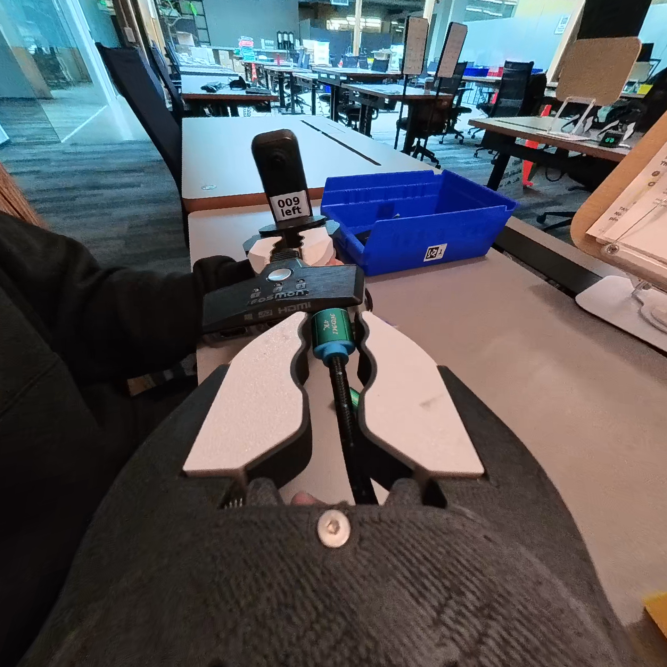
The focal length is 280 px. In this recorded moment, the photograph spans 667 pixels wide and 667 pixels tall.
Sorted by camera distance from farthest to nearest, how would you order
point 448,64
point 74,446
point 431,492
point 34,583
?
point 448,64 → point 74,446 → point 34,583 → point 431,492

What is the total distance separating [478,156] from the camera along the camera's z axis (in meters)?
4.140

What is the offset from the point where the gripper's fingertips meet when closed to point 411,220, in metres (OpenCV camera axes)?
(0.118, -0.162, 0.278)

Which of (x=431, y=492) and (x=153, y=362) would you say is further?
(x=153, y=362)

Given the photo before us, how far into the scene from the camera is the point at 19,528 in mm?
187

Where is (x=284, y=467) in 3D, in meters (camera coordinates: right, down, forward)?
(-0.012, 0.034, 0.071)

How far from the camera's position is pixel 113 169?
3.203m

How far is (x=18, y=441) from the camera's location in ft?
0.640

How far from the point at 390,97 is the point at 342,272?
3377 mm

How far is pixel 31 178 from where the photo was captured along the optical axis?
2885mm

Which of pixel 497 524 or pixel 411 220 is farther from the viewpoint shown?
pixel 411 220

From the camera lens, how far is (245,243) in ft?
0.876

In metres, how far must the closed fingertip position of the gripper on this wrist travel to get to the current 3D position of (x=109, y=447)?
0.268

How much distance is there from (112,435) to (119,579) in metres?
0.303

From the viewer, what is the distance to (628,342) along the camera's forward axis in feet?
1.291

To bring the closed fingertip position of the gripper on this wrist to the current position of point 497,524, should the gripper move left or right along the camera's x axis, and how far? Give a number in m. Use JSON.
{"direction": "right", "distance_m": 0.031}

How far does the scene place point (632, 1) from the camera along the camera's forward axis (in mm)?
1152

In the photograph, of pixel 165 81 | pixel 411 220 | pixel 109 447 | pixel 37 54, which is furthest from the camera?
pixel 37 54

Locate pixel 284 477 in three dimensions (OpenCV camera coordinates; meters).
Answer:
(-0.013, 0.038, 0.073)

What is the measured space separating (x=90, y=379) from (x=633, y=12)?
2.240 meters

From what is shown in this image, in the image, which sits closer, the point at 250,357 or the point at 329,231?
the point at 250,357

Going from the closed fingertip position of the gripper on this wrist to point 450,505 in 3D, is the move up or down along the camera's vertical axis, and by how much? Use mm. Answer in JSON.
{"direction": "down", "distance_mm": 43}

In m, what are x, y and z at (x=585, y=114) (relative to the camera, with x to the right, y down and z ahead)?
(1.280, -1.111, 1.419)

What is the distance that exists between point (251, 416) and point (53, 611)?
0.144ft

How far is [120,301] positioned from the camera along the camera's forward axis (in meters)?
0.325

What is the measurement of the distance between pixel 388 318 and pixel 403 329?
28mm

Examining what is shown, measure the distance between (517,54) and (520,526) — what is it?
720.4 cm
